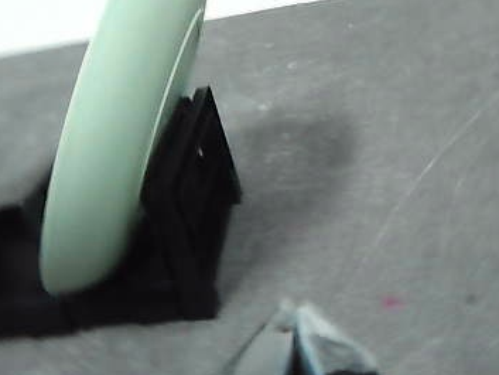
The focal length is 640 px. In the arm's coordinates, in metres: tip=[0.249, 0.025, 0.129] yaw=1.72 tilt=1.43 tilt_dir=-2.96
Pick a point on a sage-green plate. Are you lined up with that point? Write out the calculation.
Sage-green plate: pixel (133, 74)
Where the gripper would land if lowered straight down: below the image
Offset right in the image ≈ -0.061 m
Offset up in the image ≈ 0.134 m
Image right, in the arm's axes = (cos(yaw), sin(yaw)) = (cos(1.72), sin(1.72)) = (-0.149, 0.989)
Image up, in the arm's axes = (-sin(yaw), cos(yaw)) = (-0.989, -0.149)
Move = offset right × image right + offset up × image up = -0.061 × (-0.149, 0.989) + 0.134 × (-0.989, -0.149) = (-0.123, -0.080) m
New position = tip + move = (0.249, 0.025) + (-0.123, -0.080) = (0.126, -0.055) m
Distance to move = √((-0.123)² + (-0.080)²) = 0.147 m
Lined up (within 0.02 m)? 0.147 ≥ 0.02, so no
